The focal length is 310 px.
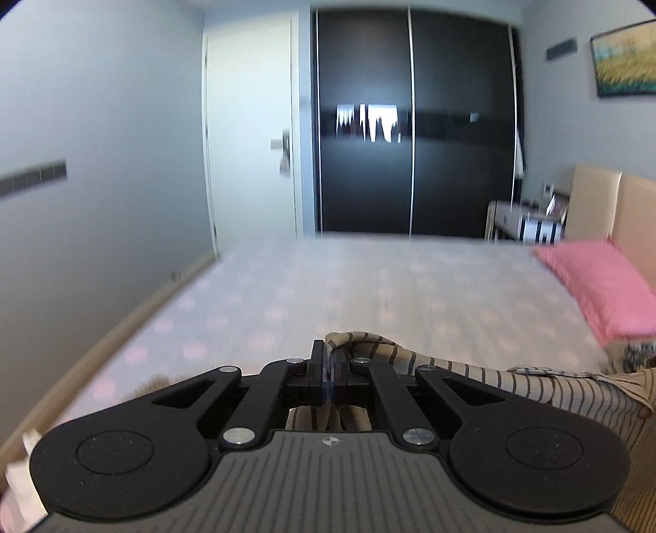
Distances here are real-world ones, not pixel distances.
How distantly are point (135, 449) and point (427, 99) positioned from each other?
253.6 centimetres

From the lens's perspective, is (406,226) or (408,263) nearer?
(408,263)

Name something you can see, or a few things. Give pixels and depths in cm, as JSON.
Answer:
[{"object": "white door", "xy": [250, 131], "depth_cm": 226.7}, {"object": "glossy black sliding wardrobe", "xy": [410, 123], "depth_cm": 212.9}]

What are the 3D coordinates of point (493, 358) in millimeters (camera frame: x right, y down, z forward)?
(409, 217, 678)

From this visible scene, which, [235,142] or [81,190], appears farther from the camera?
[235,142]

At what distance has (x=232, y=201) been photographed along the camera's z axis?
8.283ft

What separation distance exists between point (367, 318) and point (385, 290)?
0.644 ft

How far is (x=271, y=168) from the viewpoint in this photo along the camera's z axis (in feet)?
7.827

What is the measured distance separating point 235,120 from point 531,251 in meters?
2.364

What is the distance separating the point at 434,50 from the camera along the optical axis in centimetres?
181.9

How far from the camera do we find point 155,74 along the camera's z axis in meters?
1.482

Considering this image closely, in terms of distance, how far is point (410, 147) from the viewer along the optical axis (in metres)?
2.218

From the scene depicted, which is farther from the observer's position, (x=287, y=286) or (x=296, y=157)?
(x=296, y=157)

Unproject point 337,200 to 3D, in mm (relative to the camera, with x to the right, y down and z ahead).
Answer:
(31, -606, 2480)

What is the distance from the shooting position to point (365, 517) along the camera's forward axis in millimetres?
38

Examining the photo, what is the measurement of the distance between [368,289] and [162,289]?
1598mm

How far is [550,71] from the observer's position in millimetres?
1367

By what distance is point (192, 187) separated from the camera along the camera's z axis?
224.4 centimetres
